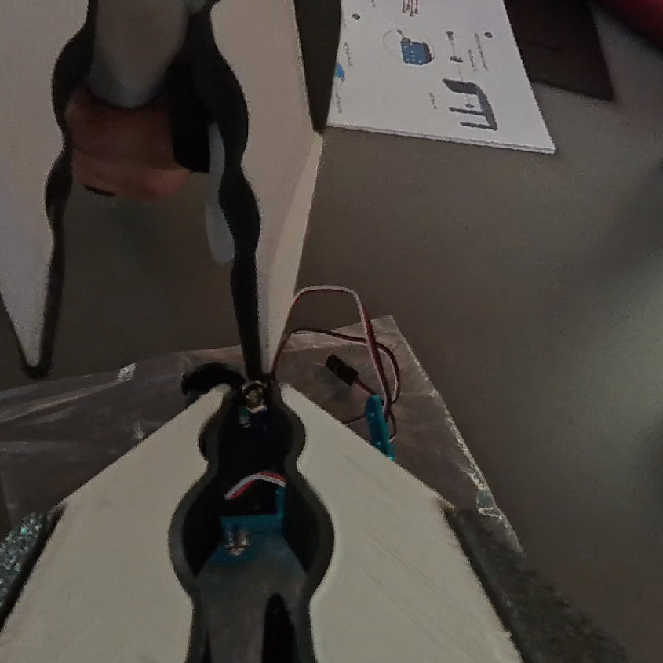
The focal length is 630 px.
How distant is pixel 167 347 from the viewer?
9.94 inches

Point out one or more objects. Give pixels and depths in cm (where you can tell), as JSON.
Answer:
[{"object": "servo", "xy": [249, 533]}, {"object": "open booklet", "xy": [428, 27], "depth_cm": 45.5}]

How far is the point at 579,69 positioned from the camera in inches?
18.93

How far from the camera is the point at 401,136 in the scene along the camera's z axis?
0.383m

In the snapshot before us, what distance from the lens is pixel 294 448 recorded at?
0.110 meters
